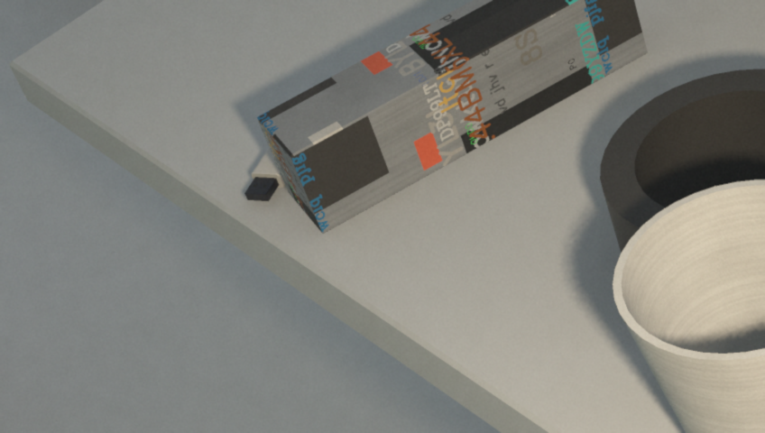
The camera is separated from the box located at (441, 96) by 85.9cm.
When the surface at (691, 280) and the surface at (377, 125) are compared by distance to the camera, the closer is the surface at (691, 280).
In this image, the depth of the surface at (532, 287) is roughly 80.0cm.
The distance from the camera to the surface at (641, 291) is 67.7cm.
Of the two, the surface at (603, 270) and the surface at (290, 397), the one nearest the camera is the surface at (603, 270).
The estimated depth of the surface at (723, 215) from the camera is 68.8cm.
